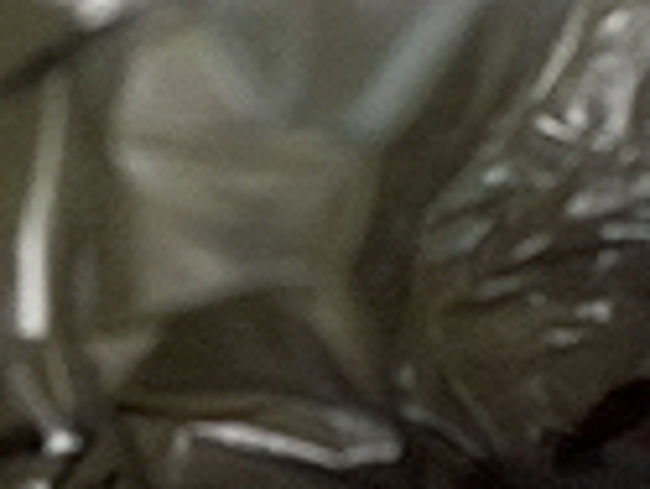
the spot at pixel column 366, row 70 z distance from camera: 127mm.
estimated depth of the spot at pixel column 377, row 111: 128mm.
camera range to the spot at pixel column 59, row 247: 110mm.
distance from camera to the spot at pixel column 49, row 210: 110mm.
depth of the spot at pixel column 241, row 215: 122mm.
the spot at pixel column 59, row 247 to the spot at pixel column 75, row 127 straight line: 28mm.
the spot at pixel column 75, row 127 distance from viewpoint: 112mm.
